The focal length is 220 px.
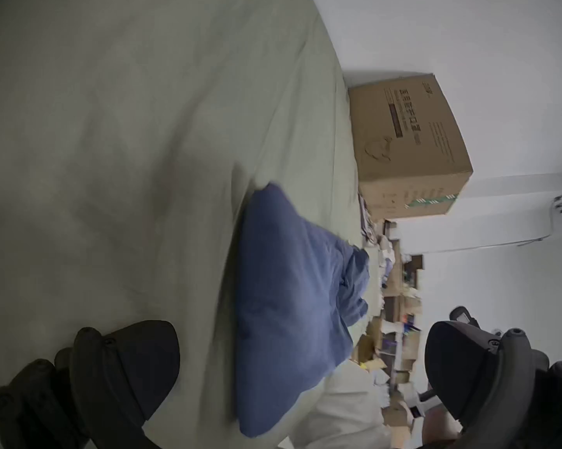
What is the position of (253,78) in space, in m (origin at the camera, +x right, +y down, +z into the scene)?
(-0.026, -0.126, 0.164)

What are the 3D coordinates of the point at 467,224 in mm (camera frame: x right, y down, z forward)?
(2763, 27, 2504)

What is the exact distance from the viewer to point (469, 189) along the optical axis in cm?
181.3

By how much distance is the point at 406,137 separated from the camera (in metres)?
0.782

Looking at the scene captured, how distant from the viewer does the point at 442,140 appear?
0.703m

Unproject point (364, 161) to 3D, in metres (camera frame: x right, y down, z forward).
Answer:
(0.341, -0.261, 0.836)

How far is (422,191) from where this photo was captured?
826mm

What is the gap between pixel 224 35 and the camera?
124 millimetres

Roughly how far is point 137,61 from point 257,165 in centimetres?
11.4

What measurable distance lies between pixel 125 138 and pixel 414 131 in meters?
1.003

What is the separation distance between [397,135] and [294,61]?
74.3 cm

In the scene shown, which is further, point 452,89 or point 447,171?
point 452,89

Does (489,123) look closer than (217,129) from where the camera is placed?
No

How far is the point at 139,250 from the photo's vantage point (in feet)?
0.266

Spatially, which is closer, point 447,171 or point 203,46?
point 203,46

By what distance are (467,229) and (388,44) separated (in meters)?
3.050

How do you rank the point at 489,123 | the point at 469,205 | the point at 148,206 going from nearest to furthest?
the point at 148,206 < the point at 489,123 < the point at 469,205

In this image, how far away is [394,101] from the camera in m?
0.852

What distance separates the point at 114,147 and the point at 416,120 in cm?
105.7

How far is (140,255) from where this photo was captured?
81 millimetres

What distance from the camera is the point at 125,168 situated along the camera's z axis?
0.076 m

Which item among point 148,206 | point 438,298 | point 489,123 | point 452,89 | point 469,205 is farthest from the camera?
point 438,298

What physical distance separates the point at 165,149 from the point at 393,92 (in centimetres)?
116.0
